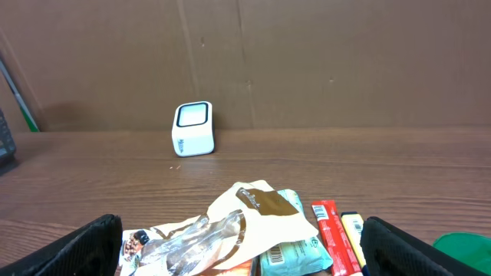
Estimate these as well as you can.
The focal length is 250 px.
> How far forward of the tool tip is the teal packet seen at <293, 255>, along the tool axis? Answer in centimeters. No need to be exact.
12 centimeters
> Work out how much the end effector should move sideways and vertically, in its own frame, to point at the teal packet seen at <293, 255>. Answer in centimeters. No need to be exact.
5 centimeters right, then 16 centimeters down
